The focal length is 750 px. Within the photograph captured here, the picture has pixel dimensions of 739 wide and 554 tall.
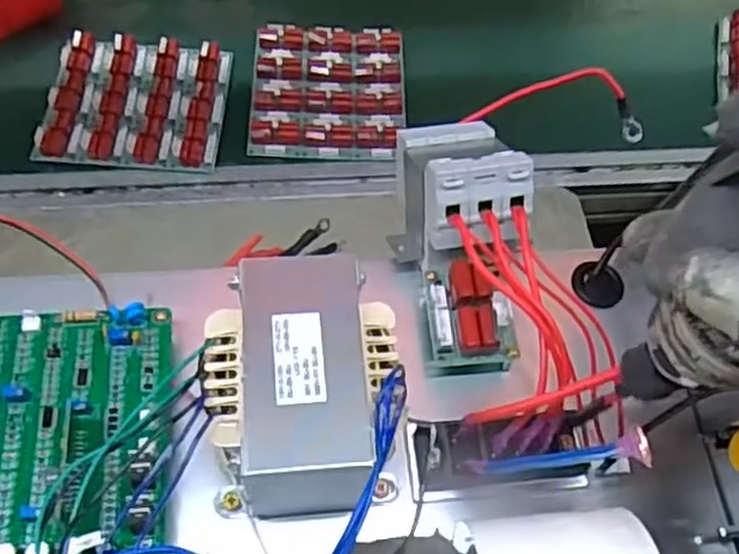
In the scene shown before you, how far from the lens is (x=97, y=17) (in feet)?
2.771

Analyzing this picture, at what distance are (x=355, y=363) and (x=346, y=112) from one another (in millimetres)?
516

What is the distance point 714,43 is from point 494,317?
68.0 centimetres

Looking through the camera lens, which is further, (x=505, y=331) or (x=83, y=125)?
(x=83, y=125)

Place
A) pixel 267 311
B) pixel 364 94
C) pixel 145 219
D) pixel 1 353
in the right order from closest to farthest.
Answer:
pixel 267 311, pixel 1 353, pixel 145 219, pixel 364 94

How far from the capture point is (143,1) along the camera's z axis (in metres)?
0.871

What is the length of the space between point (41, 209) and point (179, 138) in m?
0.152

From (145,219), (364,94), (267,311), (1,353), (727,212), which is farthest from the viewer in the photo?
(364,94)

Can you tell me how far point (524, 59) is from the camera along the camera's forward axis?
2.867 ft

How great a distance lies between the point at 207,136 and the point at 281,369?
50.7 centimetres

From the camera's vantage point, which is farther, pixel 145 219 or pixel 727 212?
pixel 145 219

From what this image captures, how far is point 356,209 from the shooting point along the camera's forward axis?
0.767 meters

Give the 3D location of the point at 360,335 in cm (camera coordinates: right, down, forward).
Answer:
(-0.4, 2.6, 33.0)

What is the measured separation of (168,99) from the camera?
78.5 centimetres

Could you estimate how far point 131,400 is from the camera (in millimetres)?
365

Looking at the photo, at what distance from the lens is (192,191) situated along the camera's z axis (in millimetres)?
746

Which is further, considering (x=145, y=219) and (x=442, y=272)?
(x=145, y=219)

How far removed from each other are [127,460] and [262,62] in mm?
570

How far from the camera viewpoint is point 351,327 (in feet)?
1.077

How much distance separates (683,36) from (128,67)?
2.121ft

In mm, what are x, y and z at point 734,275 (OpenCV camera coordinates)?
(95, 0, 194)

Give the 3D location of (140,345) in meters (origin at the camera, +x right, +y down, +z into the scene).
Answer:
(-0.116, 0.034, 0.376)

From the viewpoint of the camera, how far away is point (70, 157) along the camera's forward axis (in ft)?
2.465
